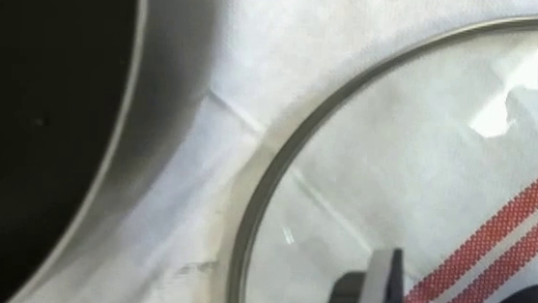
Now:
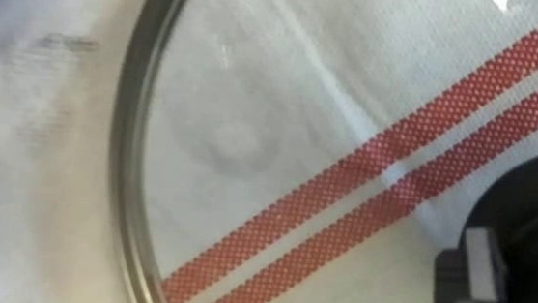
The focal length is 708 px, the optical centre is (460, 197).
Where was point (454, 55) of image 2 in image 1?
[458, 228]
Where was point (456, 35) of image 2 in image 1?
[457, 214]
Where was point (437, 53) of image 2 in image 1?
[446, 228]
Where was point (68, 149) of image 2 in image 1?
out of view
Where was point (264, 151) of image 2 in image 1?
out of view
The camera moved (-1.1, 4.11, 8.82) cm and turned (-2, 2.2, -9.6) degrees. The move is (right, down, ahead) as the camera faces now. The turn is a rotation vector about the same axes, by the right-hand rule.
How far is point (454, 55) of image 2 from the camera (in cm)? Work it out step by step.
In image 1: (458, 228)
Lens distortion: small
With the camera's turn undone = (458, 228) rotated by (2, -2.2, 9.6) degrees = (428, 200)
Shift in y = 200 - 55 = 145 px
Pixels from centre = 200 - 197 = 3 px
Depth = (focal length × move down - pixels from centre × move ahead) / shift = (708 × 4.11 - 3 × 8.82) / 145 = (2909.88 - 26.46) / 145 = 2883.42 / 145 = 19.9 cm
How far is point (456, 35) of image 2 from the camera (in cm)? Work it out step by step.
In image 1: (457, 214)
Lens distortion: small
With the camera's turn undone = (457, 214) rotated by (2, -2.2, 9.6) degrees = (429, 186)
Shift in y = 186 - 35 = 151 px
Pixels from centre = 186 - 197 = -11 px
Depth = (focal length × move down - pixels from centre × move ahead) / shift = (708 × 4.11 - (-11) × 8.82) / 151 = (2909.88 - (-97.02)) / 151 = 3006.9 / 151 = 19.9 cm
